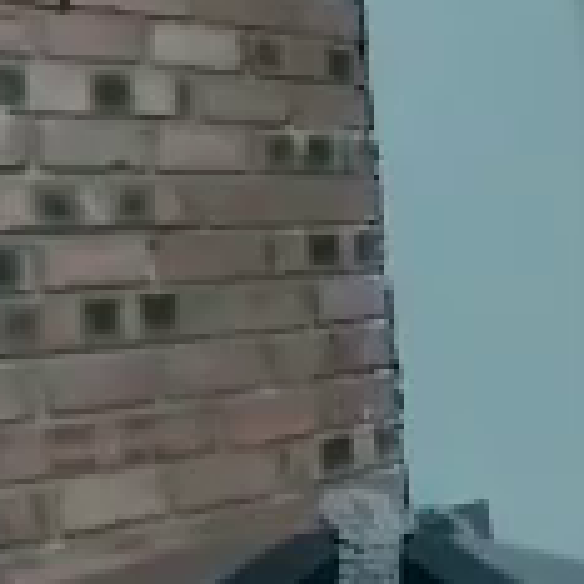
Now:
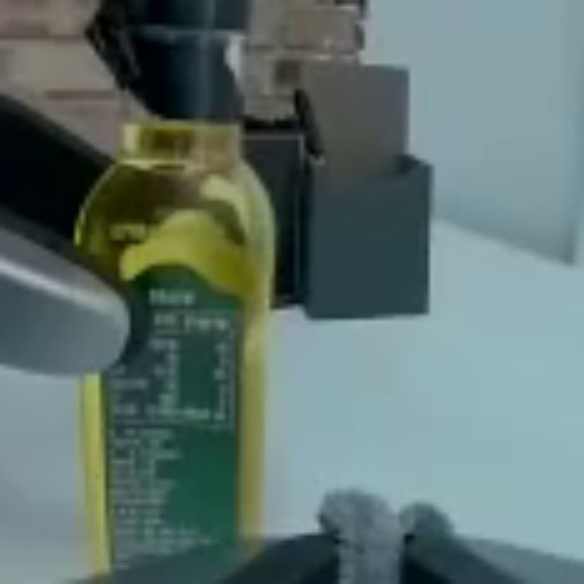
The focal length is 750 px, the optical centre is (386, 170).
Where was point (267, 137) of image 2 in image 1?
out of view
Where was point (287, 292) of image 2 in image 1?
out of view
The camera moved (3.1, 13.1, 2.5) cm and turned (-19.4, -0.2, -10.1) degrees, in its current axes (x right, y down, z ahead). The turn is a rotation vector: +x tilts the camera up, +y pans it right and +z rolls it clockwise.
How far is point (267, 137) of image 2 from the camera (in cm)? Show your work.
Same point in image 1: out of view, so can't triangulate
Estimated depth ≈ 45.4 cm
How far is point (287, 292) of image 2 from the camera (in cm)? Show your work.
Same point in image 1: out of view, so can't triangulate
Estimated depth ≈ 48.2 cm
